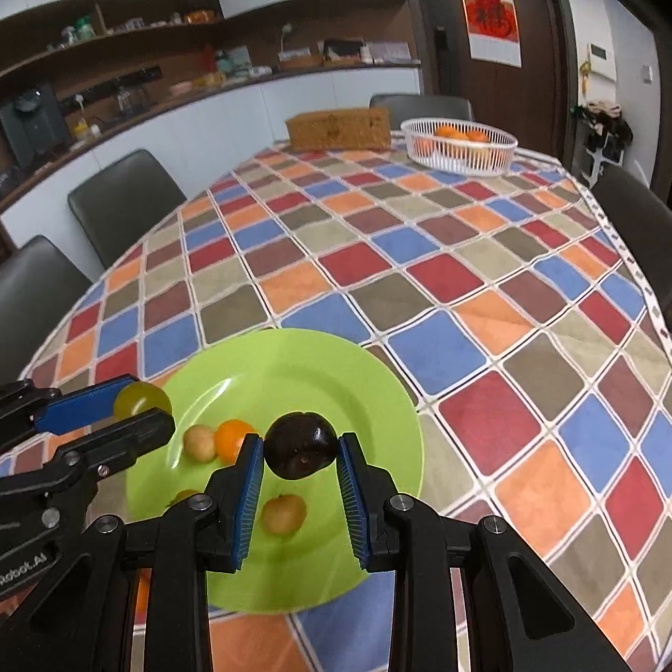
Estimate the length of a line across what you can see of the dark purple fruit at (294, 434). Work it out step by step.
Physical size ≈ 2.6 cm
Edges: (284, 414), (314, 473)
Apparent size = sqrt((314 - 284)^2 + (473 - 414)^2) = 66 px
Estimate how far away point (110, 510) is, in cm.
21.5
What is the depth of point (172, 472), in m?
0.223
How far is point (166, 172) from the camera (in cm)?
93.7
